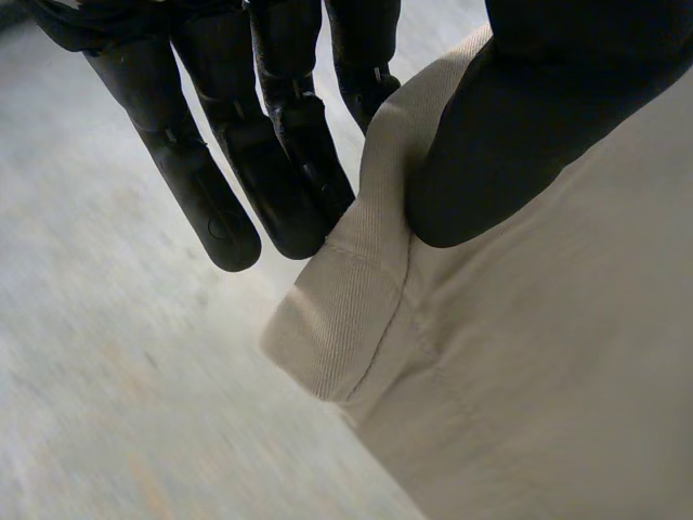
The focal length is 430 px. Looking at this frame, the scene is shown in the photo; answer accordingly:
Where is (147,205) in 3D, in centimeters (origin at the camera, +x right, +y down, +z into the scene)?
(-33.3, -9.7, 70.5)

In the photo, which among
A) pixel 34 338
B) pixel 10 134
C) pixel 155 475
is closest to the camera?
pixel 155 475

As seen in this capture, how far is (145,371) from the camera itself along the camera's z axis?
0.556 m

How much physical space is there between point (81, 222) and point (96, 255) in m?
0.082

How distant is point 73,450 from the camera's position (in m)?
0.511

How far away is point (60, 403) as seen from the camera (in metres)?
0.544

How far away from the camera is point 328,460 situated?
1.575 feet

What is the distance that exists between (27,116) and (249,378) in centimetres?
76.3

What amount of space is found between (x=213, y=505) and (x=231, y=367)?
156 mm

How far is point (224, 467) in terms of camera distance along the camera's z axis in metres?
0.486

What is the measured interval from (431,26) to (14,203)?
887 mm

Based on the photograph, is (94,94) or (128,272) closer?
(128,272)

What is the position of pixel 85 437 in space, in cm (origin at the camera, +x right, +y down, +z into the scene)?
(-32.3, 21.3, 51.8)

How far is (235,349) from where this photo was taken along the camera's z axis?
0.560m

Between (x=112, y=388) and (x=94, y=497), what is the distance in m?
0.126

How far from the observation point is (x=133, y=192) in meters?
0.724

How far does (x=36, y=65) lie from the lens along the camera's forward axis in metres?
0.953

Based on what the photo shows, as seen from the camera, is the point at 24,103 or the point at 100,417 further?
the point at 24,103

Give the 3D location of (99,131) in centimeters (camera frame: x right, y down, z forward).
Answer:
(-48.1, -25.6, 81.6)

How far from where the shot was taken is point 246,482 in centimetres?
47.5

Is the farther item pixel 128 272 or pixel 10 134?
pixel 10 134

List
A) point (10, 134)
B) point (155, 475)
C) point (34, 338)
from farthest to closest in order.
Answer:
point (10, 134) → point (34, 338) → point (155, 475)

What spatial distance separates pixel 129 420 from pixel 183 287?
0.617 ft
